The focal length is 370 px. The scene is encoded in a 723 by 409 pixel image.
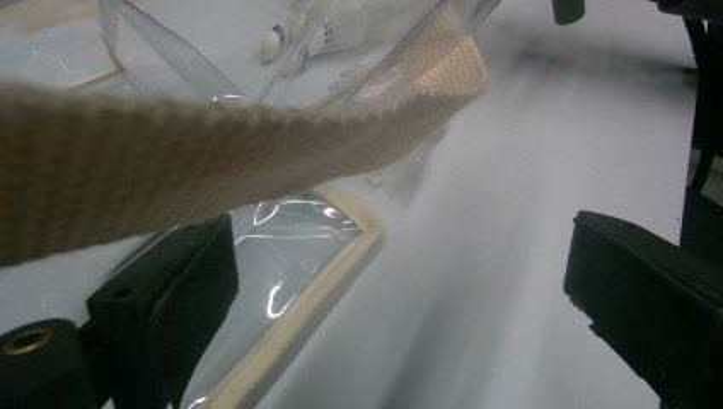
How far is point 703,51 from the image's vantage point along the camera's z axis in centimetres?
36.0

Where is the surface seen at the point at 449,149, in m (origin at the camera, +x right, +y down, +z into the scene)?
(0.058, -0.037, 0.245)

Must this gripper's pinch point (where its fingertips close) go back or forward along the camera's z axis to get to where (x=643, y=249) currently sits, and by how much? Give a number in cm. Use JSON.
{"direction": "back", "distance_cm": 3.8}

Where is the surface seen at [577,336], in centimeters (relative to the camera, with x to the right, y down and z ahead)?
(9.7, 6.0, 16.6)

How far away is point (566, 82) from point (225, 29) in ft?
1.004

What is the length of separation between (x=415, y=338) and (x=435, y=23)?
0.125 metres

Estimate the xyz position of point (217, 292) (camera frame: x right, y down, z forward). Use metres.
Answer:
(-0.031, 0.019, 0.080)

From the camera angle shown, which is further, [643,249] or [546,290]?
[546,290]

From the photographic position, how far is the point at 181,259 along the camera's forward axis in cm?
6.8

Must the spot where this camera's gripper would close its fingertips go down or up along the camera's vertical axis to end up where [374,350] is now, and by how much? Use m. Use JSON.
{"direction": "down", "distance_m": 0.053}

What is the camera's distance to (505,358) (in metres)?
0.157

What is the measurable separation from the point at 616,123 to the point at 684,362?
274mm

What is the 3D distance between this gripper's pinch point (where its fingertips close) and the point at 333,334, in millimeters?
68

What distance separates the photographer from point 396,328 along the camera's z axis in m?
0.161

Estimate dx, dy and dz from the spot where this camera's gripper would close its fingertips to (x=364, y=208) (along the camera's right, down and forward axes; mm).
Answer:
(-8, -5, 91)

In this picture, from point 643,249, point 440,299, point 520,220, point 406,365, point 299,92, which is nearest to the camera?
point 643,249

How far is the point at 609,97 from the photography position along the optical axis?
308mm

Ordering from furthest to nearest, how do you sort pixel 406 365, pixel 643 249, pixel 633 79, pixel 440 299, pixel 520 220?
1. pixel 633 79
2. pixel 520 220
3. pixel 440 299
4. pixel 406 365
5. pixel 643 249

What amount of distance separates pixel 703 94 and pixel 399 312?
14.68 inches

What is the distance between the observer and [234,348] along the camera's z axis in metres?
0.146

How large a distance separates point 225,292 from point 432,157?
179mm

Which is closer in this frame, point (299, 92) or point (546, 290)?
point (546, 290)

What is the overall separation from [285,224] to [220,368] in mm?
72

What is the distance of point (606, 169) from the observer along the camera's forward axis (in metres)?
0.246

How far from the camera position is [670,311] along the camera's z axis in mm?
67

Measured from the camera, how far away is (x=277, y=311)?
0.158m

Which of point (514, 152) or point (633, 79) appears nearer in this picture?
point (514, 152)
